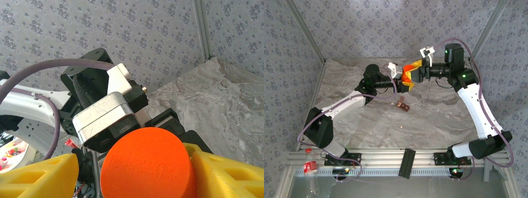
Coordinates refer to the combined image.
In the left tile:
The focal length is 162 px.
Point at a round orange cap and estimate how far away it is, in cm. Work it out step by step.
Position in the image: (146, 165)
Endpoints: (103, 162), (191, 162)
Apparent span = 191 − 103 = 88 px
Real span ≈ 4.7 cm
Distance from the camera = focal length × real span ÷ apparent span = 162 × 4.7 ÷ 88 = 8.7 cm
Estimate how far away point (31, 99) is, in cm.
28.8
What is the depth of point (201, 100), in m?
0.65
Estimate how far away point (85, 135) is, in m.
0.11
